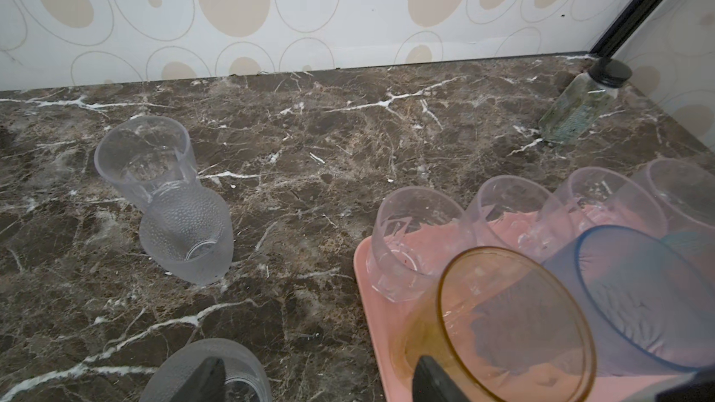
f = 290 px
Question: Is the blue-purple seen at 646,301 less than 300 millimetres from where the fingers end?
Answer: Yes.

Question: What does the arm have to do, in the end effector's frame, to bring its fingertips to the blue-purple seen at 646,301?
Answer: 229 millimetres right, 53 millimetres down, 86 millimetres forward.

